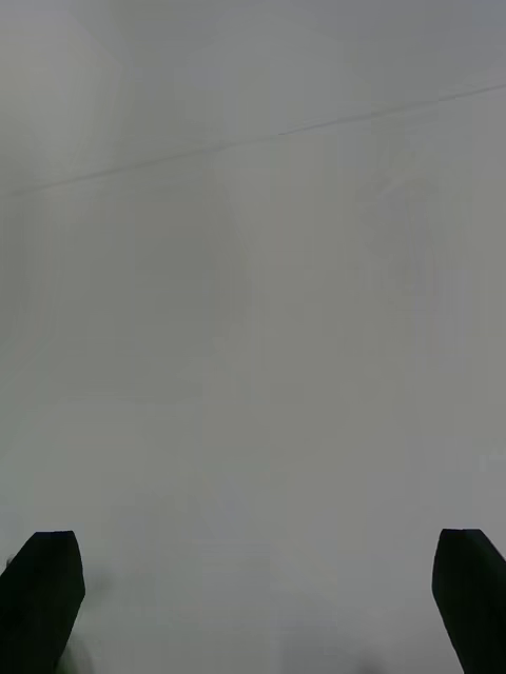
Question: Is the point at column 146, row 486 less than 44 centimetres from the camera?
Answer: yes

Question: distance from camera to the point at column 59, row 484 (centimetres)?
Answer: about 32.7 centimetres

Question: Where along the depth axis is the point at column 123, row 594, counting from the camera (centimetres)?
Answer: about 30.9 centimetres

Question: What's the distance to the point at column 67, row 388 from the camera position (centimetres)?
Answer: about 33.2 centimetres

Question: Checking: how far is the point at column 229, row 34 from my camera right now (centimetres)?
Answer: about 32.3 centimetres

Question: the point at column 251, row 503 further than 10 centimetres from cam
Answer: yes

